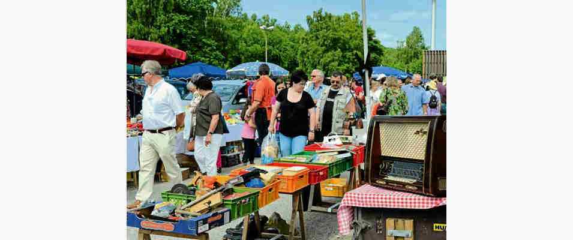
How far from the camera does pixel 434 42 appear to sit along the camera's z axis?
15.0 meters

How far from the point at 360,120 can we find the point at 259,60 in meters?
45.8

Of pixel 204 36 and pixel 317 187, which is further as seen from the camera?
pixel 204 36

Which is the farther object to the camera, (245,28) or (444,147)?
(245,28)

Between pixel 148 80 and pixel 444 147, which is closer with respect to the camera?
pixel 444 147

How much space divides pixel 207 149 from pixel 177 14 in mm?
32677

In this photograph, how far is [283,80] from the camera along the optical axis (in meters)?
10.2

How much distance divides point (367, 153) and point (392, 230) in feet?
1.72

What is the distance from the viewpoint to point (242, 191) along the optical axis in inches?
156

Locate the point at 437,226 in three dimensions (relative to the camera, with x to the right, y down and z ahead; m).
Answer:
(0.94, 0.66, 3.73)

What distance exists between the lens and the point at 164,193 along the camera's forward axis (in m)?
3.85

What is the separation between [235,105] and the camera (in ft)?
43.4

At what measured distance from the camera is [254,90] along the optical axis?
352 inches

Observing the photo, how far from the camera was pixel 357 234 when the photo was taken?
149 inches

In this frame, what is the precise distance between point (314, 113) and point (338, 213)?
2839 millimetres

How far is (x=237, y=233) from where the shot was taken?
16.4 ft

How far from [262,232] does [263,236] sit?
4cm

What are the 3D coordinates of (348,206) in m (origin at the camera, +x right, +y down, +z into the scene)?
(0.40, 0.55, 3.85)

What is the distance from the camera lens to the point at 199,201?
3654 millimetres

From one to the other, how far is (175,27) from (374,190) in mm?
35723

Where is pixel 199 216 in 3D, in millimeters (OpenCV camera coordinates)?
(-500, 557, 3455)

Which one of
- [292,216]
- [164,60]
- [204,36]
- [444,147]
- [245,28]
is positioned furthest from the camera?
[245,28]

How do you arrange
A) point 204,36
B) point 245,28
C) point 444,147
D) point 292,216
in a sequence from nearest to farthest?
point 444,147
point 292,216
point 204,36
point 245,28
